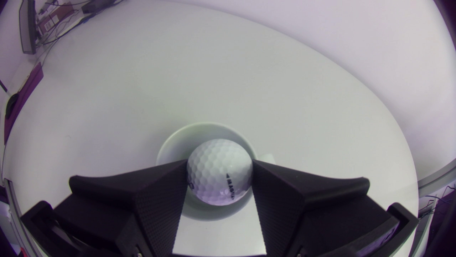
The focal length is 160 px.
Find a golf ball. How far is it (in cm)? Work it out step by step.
Position in the image: (218, 173)
Opposite edges: (187, 172), (252, 172)
Span in pixels = 252 - 187 = 65 px
Physical span ≈ 5.0 cm
Distance from the camera = focal length · physical span / span in pixels = 160 · 5.0 / 65 = 12.3 cm
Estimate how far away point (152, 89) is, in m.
0.28
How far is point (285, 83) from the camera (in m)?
0.31
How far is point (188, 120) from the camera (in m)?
0.25
